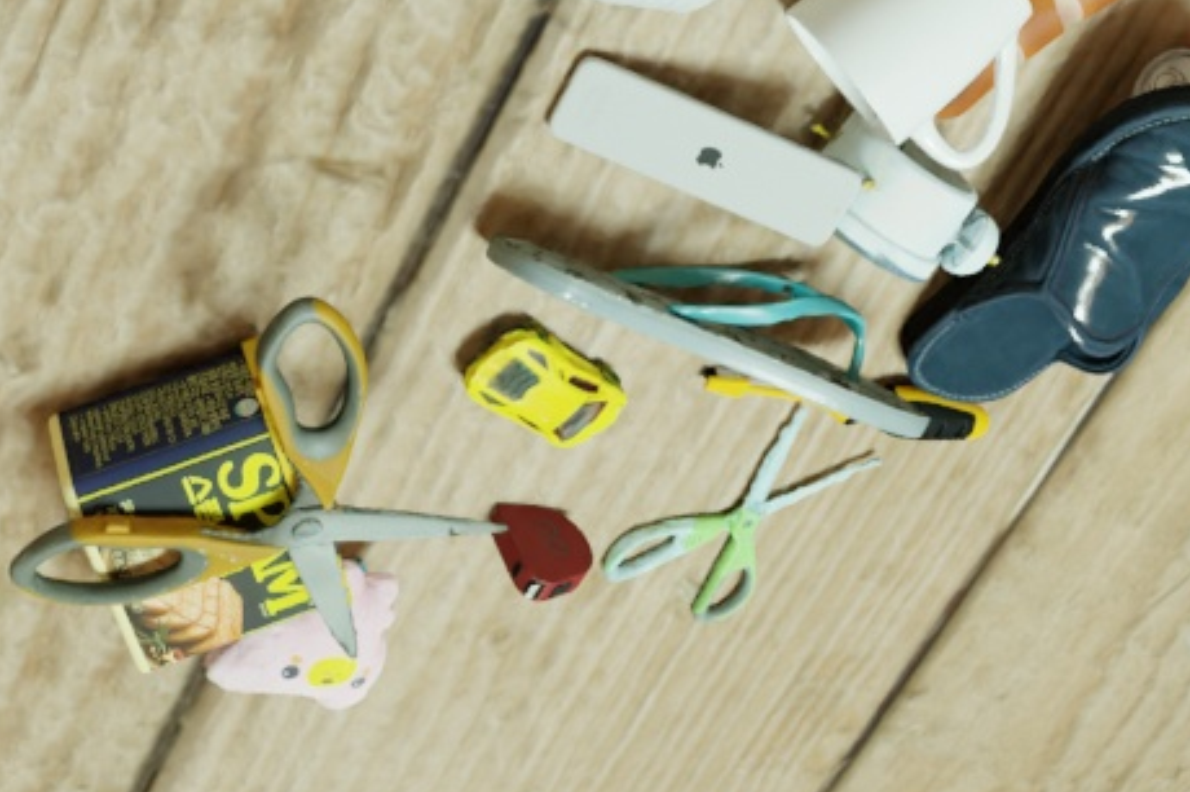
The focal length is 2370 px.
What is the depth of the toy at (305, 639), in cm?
121.5
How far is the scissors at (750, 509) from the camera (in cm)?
134.4
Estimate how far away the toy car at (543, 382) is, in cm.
119.9
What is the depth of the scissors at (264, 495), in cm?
106.0
